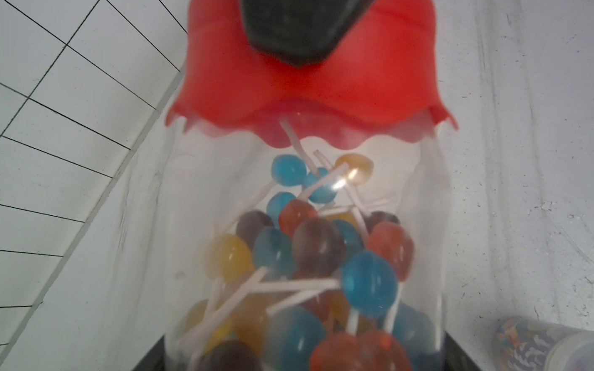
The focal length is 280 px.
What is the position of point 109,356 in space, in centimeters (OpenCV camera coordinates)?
(-22.5, 19.1, 35.3)

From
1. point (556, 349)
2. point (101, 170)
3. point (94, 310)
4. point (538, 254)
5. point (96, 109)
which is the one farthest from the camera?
point (101, 170)

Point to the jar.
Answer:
[301,264]

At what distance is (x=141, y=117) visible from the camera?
1.541ft

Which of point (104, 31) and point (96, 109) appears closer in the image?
point (104, 31)

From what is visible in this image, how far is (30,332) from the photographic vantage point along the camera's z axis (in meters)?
0.402

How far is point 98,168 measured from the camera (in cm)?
44.7

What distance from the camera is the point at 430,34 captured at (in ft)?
0.237

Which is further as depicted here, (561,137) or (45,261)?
(45,261)

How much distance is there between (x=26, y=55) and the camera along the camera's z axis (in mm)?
331

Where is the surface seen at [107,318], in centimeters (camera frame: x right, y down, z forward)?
(-23.8, 15.5, 36.8)

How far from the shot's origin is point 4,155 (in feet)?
1.153

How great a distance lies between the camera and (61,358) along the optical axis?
37.5 centimetres

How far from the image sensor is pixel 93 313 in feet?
1.239

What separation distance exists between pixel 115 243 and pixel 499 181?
18.51 inches

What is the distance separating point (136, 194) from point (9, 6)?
0.240 meters

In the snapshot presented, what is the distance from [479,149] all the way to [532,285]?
4.81 inches

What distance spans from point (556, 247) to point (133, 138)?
55.5cm
